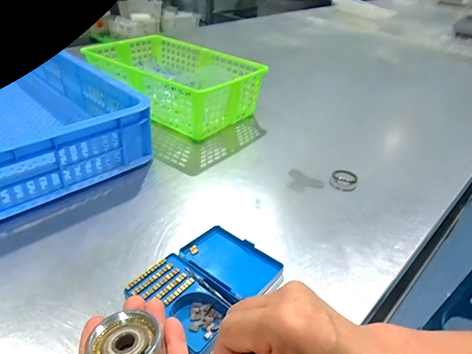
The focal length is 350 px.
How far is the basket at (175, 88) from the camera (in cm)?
76.0
